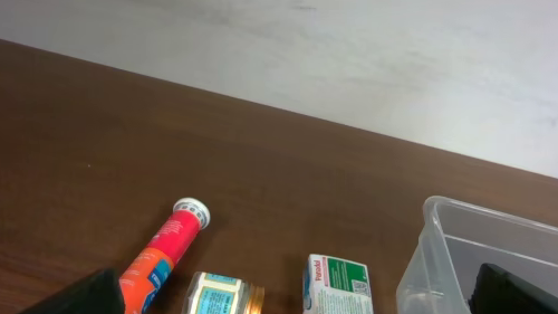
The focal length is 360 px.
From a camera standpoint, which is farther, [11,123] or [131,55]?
[131,55]

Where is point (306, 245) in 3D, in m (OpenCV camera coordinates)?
(0.027, 0.086, 0.355)

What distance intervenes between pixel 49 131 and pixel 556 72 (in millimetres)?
711

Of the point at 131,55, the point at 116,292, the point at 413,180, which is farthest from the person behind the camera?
the point at 131,55

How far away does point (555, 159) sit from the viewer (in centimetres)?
60.2

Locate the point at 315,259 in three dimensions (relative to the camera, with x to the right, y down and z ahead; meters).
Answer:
(0.031, 0.086, 0.300)

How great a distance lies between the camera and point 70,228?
315 mm

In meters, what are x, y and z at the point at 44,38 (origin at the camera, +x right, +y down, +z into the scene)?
(-0.391, -0.197, 0.625)

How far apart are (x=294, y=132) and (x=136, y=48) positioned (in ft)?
0.98

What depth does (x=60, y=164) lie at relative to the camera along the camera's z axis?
0.39m

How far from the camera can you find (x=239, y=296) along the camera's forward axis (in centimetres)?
24.5

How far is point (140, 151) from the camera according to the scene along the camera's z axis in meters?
0.43

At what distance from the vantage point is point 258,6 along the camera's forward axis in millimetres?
552

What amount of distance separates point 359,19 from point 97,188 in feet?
1.38

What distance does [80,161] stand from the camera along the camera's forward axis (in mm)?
395

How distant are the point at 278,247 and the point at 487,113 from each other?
1.470 ft

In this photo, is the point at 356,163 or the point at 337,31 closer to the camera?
the point at 356,163

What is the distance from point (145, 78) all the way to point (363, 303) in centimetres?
51.0

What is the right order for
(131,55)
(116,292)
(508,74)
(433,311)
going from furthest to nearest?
(131,55) > (508,74) > (433,311) > (116,292)

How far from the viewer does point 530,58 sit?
1.739 ft

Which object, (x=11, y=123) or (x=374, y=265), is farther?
(x=11, y=123)

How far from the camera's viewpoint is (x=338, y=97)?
0.60 meters

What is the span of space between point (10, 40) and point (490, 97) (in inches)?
31.65
